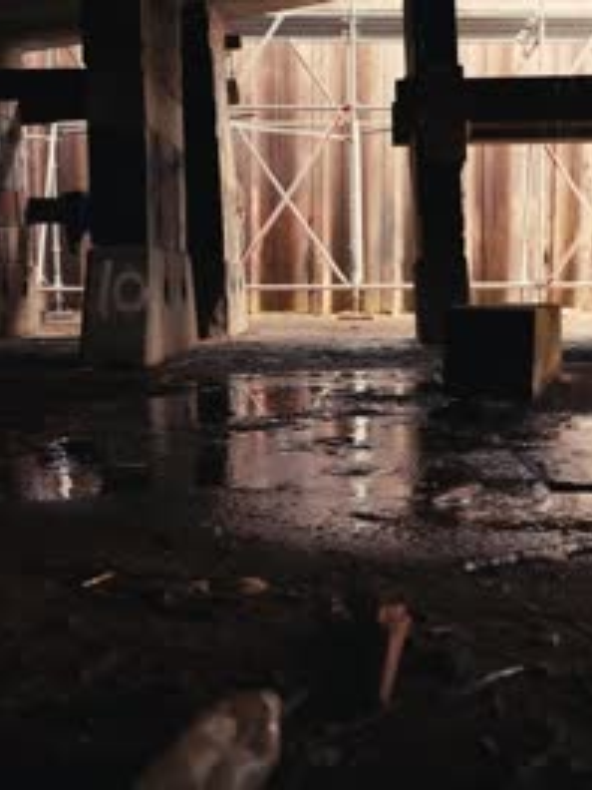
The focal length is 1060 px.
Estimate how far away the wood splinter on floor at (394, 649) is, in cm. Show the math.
Opposite edges: (390, 602), (390, 702)
Physical span ~ 12.6 cm
Span in pixels = 702 - 602 = 100 px
Depth = focal length * physical span / span in pixels = 1060 * 12.6 / 100 = 133.6 cm
